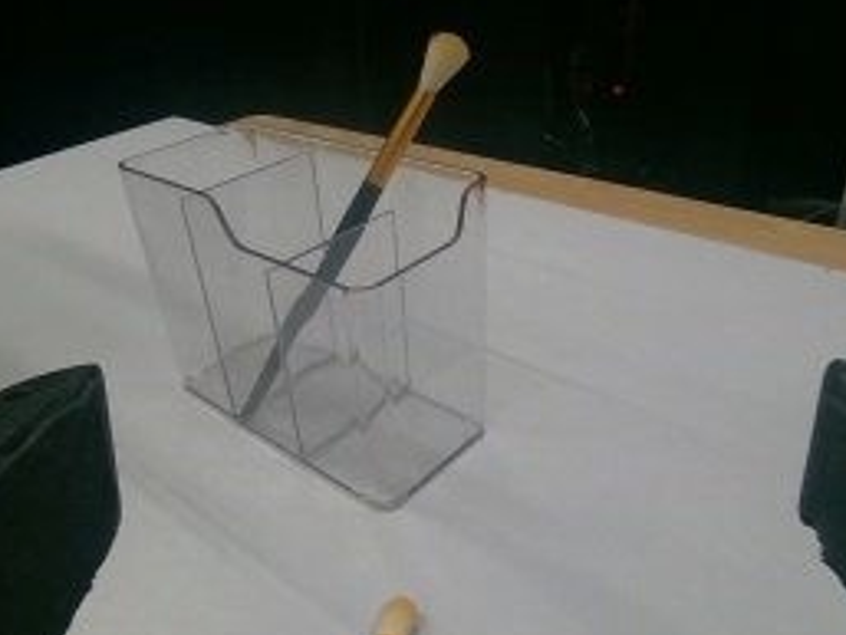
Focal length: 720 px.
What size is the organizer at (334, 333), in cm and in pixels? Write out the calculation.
True span ≈ 12.4 cm
Edges: (302, 139), (302, 462)
Span in pixels = 462 - 139 = 323 px
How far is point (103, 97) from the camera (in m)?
0.87
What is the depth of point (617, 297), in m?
0.36
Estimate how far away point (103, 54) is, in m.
0.86
